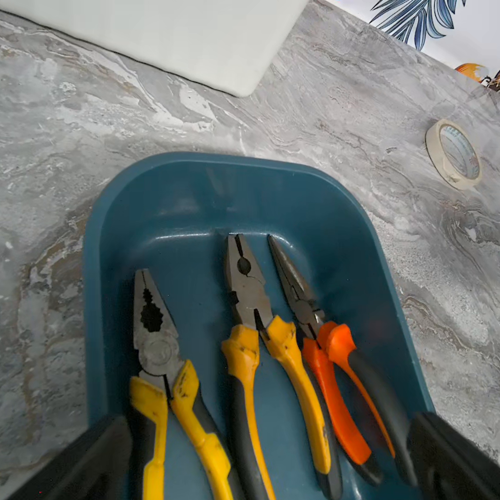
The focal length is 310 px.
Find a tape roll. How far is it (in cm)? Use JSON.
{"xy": [452, 155], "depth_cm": 43.0}
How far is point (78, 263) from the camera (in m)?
0.173
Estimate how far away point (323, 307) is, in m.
0.226
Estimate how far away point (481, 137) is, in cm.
50.1
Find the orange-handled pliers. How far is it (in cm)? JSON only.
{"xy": [329, 345], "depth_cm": 18.9}
